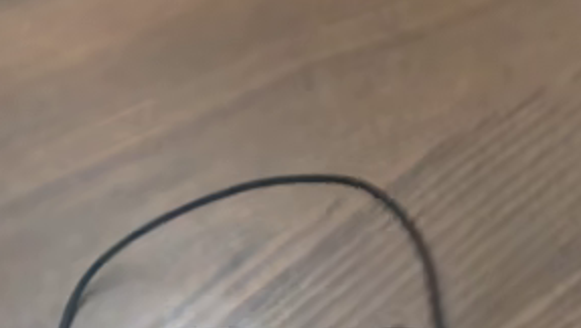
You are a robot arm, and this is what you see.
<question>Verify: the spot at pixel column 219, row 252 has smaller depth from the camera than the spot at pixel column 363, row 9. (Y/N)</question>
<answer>Y</answer>
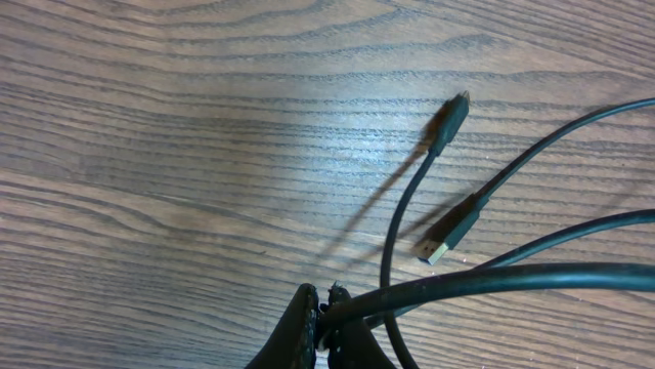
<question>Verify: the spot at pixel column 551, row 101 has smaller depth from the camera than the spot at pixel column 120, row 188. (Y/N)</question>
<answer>N</answer>
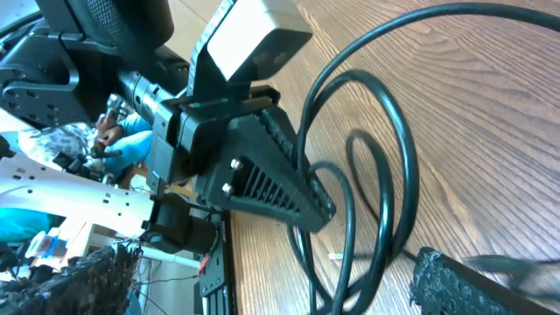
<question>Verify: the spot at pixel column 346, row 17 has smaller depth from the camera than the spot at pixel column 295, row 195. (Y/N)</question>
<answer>N</answer>
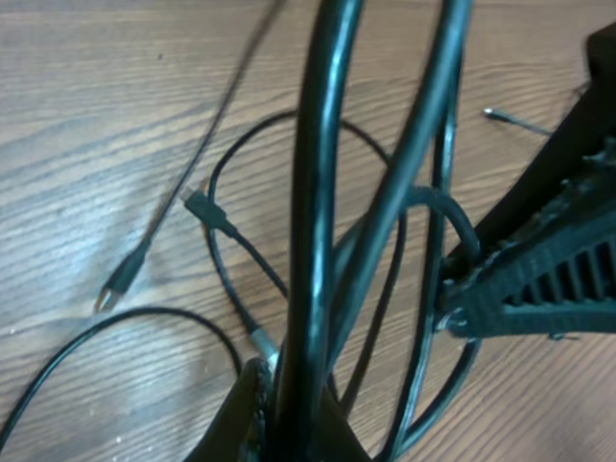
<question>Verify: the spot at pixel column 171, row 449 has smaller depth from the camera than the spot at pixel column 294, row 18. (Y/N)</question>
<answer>Y</answer>
